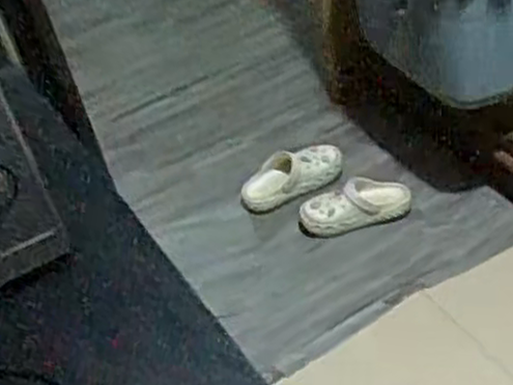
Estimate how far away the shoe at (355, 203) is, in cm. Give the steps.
Opposite edges: (299, 219), (410, 189)
Real span across the line of sight ~ 26.1 cm
Apparent span = sqrt((410 - 299)**2 + (219 - 189)**2) = 115 px
Focal length ~ 810 px
Depth = focal length * real span / apparent span = 810 * 26.1 / 115 = 183.8 cm
